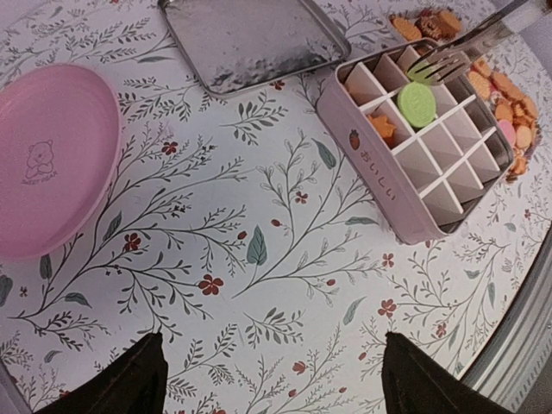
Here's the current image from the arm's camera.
How far are you from the orange cookie at 405,28? Measure from the fingertips. Measure in cm. Just the number.
43.0

